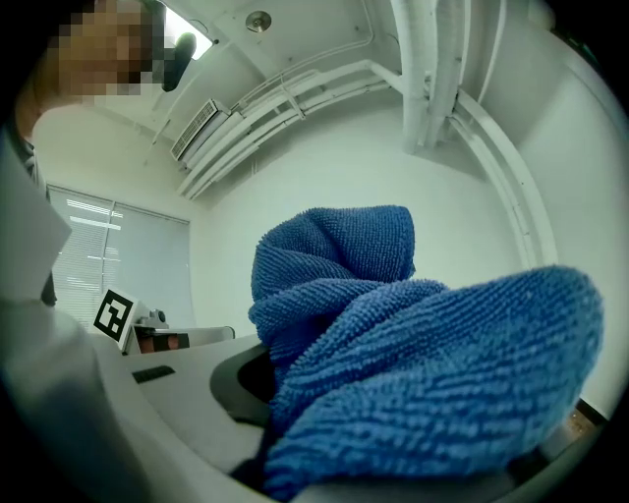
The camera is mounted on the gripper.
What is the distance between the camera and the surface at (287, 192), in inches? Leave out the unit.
55.3
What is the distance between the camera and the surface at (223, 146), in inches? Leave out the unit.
49.9
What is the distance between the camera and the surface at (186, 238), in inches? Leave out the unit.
64.1
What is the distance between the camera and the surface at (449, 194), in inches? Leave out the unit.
32.8
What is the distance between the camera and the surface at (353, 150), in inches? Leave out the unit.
46.5
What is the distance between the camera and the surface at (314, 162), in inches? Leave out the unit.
52.3
